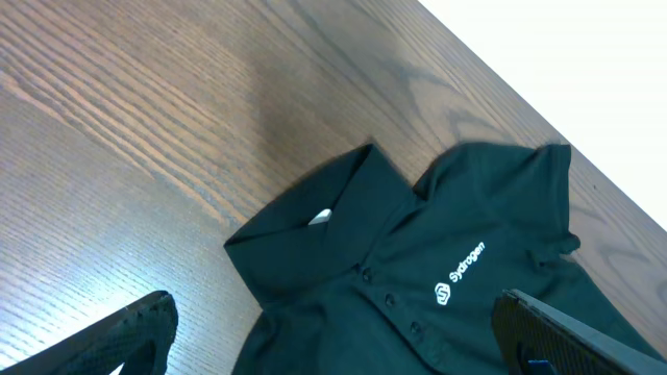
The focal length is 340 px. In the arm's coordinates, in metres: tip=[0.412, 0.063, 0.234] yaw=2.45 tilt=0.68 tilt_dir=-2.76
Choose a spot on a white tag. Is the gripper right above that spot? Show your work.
White tag: at (323, 217)
Going straight down, the gripper lands at: (242, 253)
Offset right in the image ≈ 0.079 m
Offset up in the image ≈ 0.036 m
Image right, in the arm's axes = (cos(yaw), sin(yaw)) = (cos(2.45), sin(2.45)) = (-0.770, 0.638)
Image up, in the arm's axes = (-sin(yaw), cos(yaw)) = (-0.638, -0.770)
Move = offset right * image right + offset up * image up = 0.079 * (-0.770, 0.638) + 0.036 * (-0.638, -0.770) = (-0.084, 0.023) m
Target = tip + move = (0.412, 0.063) + (-0.084, 0.023) = (0.328, 0.086) m
Distance to move = sqrt((-0.084)^2 + 0.023^2) = 0.087 m
Lined up (within 0.02 m)? 0.087 >= 0.02, so no
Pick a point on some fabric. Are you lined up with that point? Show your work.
Fabric: at (376, 282)
Going straight down, the gripper lands at: (242, 253)
Offset right in the image ≈ 0.139 m
Offset up in the image ≈ -0.033 m
Image right, in the arm's axes = (cos(yaw), sin(yaw)) = (cos(2.45), sin(2.45)) = (-0.770, 0.638)
Image up, in the arm's axes = (-sin(yaw), cos(yaw)) = (-0.638, -0.770)
Move = offset right * image right + offset up * image up = 0.139 * (-0.770, 0.638) + (-0.033) * (-0.638, -0.770) = (-0.086, 0.114) m
Target = tip + move = (0.412, 0.063) + (-0.086, 0.114) = (0.326, 0.177) m
Distance to move = sqrt((-0.086)^2 + 0.114^2) = 0.143 m
Lined up (within 0.02 m)? 0.143 >= 0.02, so no
